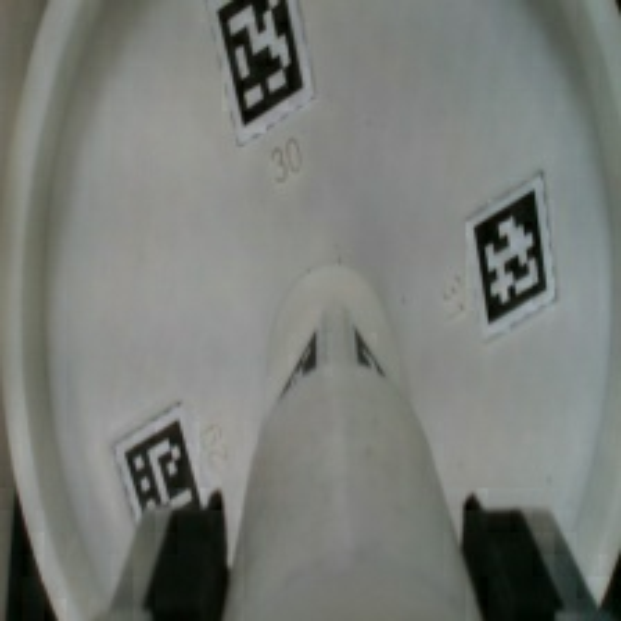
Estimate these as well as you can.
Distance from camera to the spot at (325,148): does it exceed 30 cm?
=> No
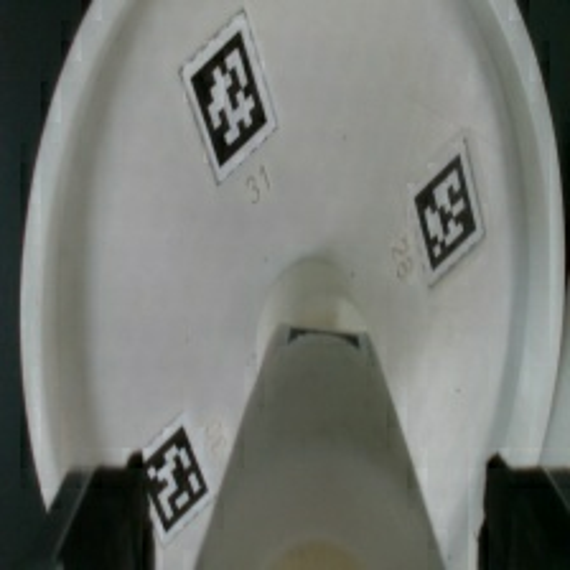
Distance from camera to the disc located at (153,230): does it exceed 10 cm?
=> Yes
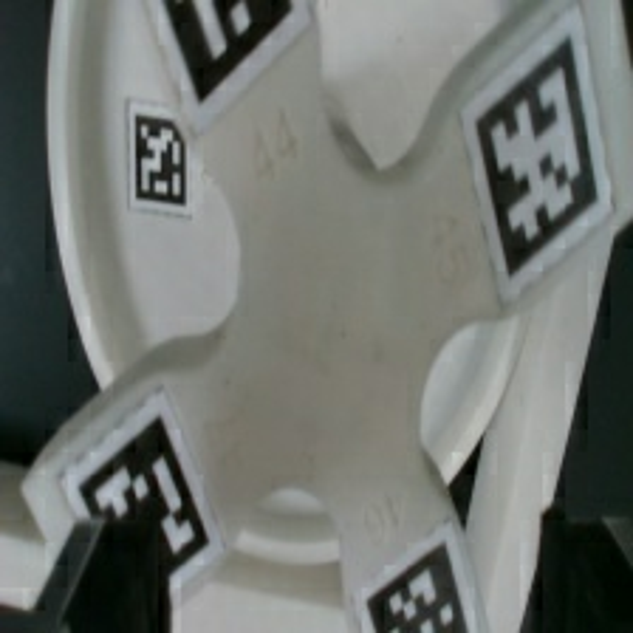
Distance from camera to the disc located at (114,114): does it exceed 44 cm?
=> No
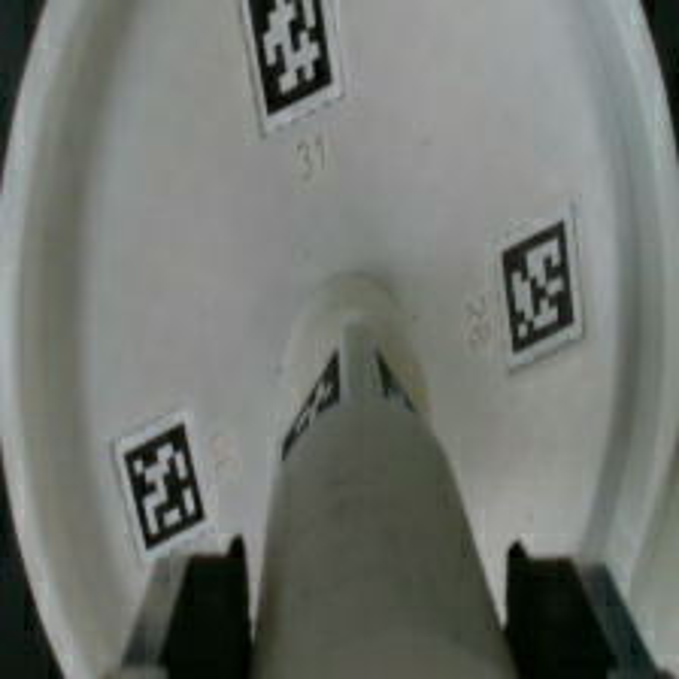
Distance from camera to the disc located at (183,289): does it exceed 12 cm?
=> Yes
